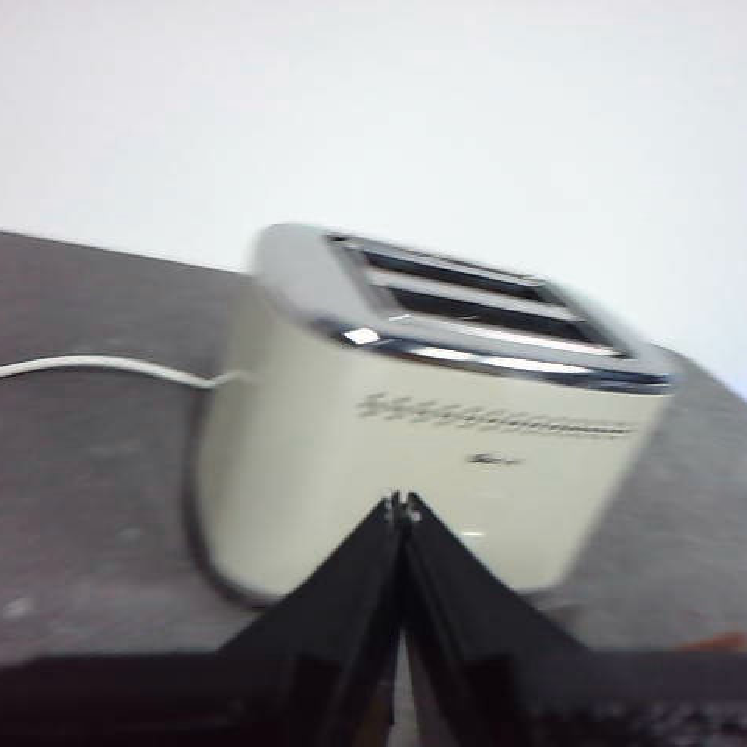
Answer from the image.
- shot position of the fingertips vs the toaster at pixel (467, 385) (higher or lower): lower
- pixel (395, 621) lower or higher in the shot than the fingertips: lower
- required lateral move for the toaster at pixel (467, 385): right
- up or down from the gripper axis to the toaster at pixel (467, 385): down
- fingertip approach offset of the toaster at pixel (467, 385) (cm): 20
